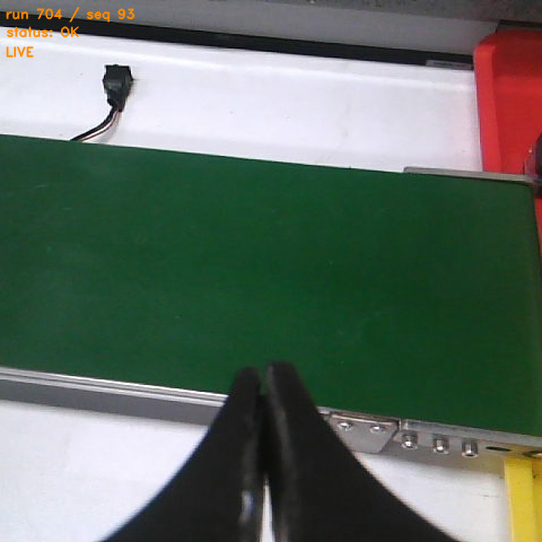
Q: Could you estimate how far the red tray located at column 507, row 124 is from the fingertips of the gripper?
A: roughly 39.7 centimetres
